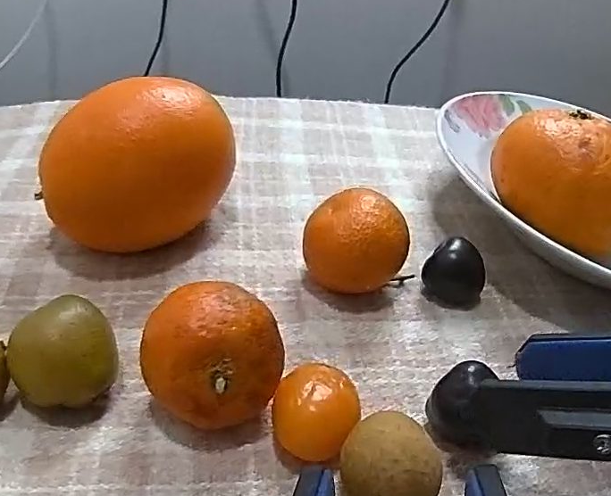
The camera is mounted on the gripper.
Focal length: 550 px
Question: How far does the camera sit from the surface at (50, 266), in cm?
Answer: 20 centimetres

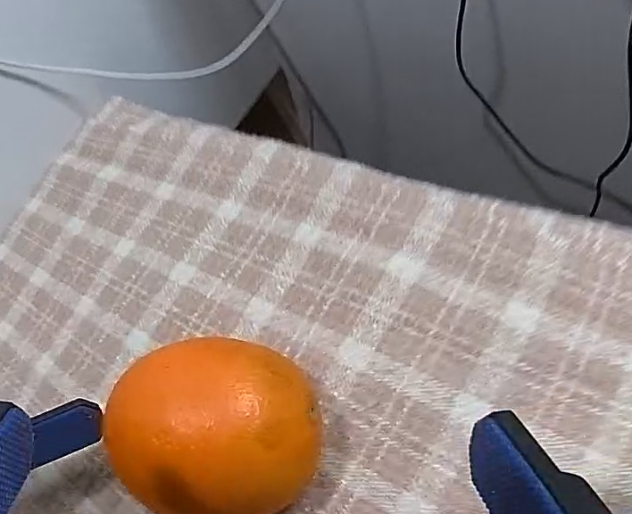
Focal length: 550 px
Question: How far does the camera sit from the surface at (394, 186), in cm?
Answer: 23 centimetres

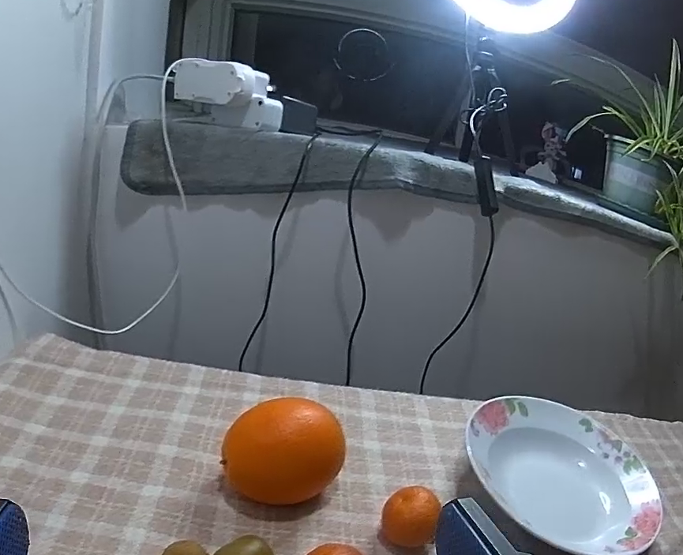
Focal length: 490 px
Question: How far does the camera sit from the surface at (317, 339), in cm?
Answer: 61 centimetres

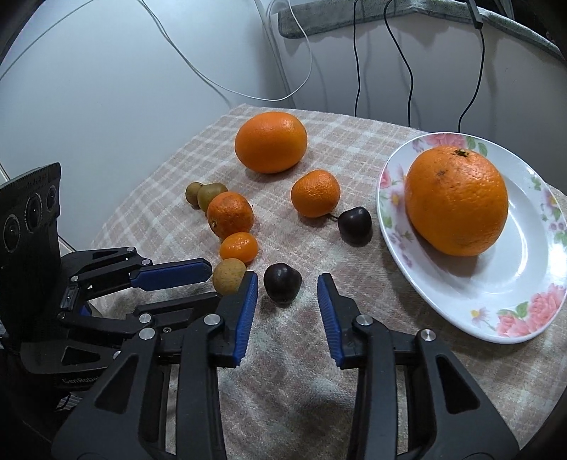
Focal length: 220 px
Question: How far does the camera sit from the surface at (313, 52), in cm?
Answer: 38 centimetres

